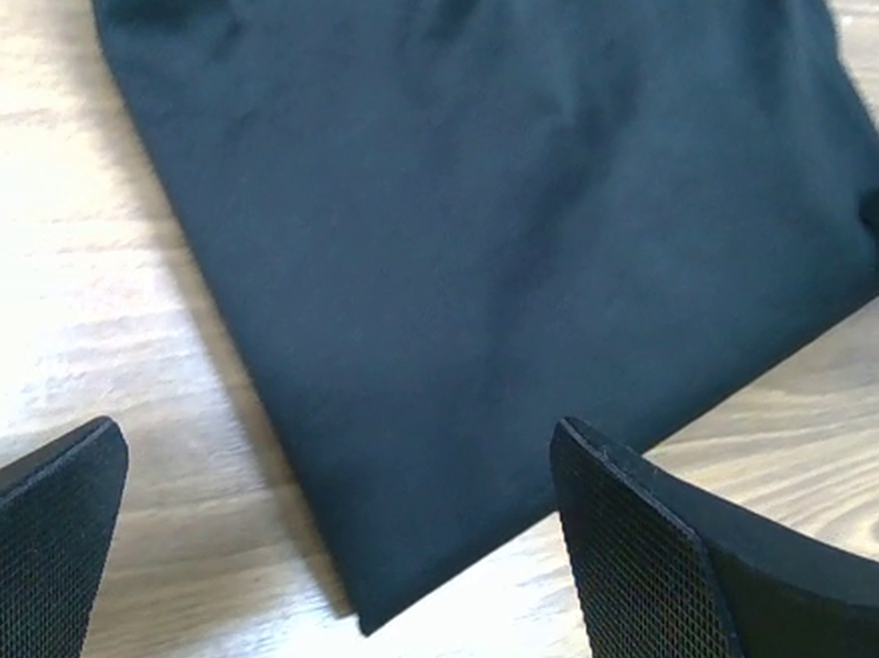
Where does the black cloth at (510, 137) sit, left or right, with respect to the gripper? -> right
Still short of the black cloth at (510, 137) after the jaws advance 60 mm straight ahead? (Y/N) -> Y
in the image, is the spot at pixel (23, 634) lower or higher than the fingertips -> lower
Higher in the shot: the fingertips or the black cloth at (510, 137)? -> the black cloth at (510, 137)
